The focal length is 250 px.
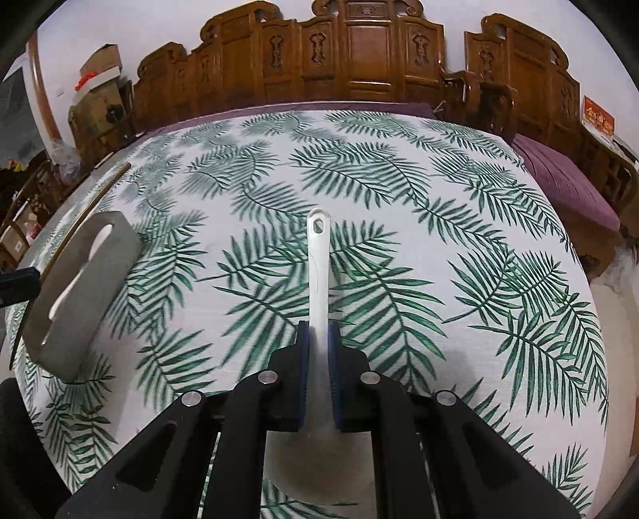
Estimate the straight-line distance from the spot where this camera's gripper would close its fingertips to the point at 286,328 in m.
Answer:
0.05

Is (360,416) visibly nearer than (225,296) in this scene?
Yes

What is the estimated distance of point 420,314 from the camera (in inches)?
6.67

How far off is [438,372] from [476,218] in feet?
0.59

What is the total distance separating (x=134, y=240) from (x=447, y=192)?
0.38m

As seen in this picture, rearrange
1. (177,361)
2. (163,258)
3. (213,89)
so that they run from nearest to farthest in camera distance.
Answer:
1. (177,361)
2. (163,258)
3. (213,89)

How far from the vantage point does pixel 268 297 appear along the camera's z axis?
192mm

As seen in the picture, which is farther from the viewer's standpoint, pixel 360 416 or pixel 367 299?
pixel 367 299

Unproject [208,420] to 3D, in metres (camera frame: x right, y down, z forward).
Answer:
(-0.035, 0.049, 0.062)

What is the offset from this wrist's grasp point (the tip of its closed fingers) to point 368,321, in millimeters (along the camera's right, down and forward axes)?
(35, 1, 42)

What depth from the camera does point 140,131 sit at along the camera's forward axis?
1358mm

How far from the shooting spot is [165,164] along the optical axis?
16.69 inches

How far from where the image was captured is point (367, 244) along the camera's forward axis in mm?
216

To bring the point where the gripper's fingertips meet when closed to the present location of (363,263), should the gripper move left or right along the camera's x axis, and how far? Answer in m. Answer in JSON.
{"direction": "right", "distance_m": 0.037}

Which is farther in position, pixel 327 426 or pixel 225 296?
pixel 225 296

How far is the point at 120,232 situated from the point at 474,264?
36.4 cm

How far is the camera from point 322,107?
90.0 cm

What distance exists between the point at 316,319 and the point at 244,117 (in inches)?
25.20

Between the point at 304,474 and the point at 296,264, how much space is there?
0.531 ft

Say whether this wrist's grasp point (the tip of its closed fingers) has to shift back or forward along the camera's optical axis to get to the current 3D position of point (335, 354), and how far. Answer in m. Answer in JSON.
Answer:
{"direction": "back", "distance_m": 0.034}

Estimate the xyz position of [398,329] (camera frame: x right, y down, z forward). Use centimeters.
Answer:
(5.7, 4.3, 16.4)

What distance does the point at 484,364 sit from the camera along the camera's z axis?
0.14 m

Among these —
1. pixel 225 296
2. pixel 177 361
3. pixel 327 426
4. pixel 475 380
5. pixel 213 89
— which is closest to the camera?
pixel 327 426

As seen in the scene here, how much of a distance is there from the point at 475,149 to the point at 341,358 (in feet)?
1.49

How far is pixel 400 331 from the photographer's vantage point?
163mm

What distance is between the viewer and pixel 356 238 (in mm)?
221

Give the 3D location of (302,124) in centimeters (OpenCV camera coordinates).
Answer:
(-3.3, -30.1, 44.8)
